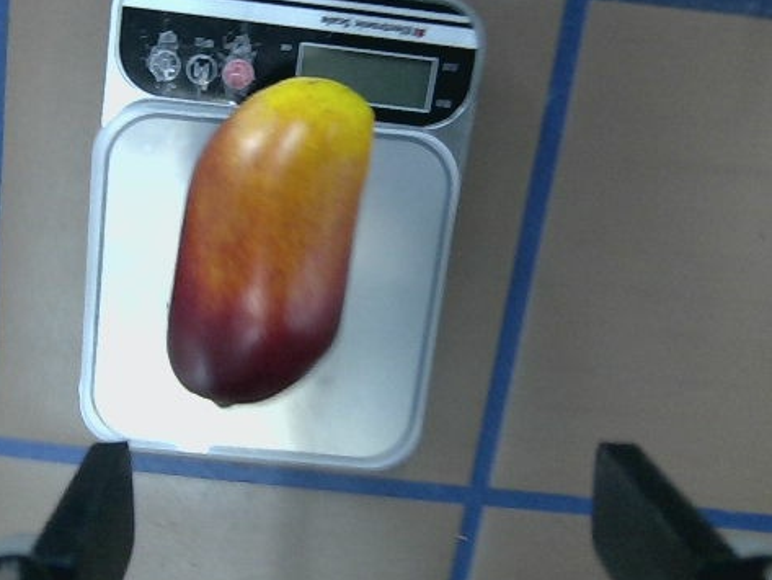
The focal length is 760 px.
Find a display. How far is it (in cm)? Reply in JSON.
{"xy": [366, 75], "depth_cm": 29.8}
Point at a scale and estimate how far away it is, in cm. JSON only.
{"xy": [405, 301], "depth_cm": 30.7}
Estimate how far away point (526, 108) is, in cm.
32.2
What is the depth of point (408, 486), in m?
0.354
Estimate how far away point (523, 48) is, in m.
0.317
